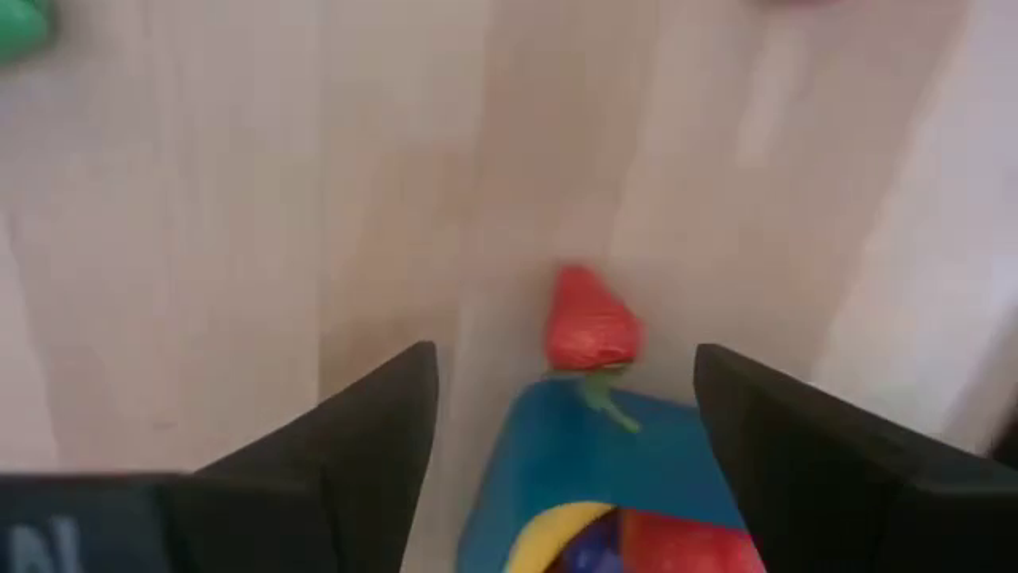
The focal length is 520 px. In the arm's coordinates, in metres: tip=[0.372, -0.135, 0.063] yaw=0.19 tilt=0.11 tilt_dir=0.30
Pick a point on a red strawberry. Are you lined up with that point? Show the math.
Red strawberry: at (595, 331)
Spot straight below the gripper: (514, 260)
Gap right in the image ≈ 0.022 m
Gap up in the image ≈ -0.016 m
Image right, in the arm's axes = (cos(yaw), sin(yaw)) = (cos(0.19), sin(0.19)) = (0.982, 0.189)
Image up, in the arm's axes = (-sin(yaw), cos(yaw)) = (-0.189, 0.982)
Move = gap right × image right + gap up × image up = 0.022 × (0.982, 0.189) + (-0.016) × (-0.189, 0.982) = (0.025, -0.012) m
Target = tip + move = (0.372, -0.135) + (0.025, -0.012) = (0.397, -0.147) m
Distance to move = √(0.025² + (-0.012)²) = 0.028 m
Lined up (within 0.02 m)? 0.028 ≥ 0.02, so no
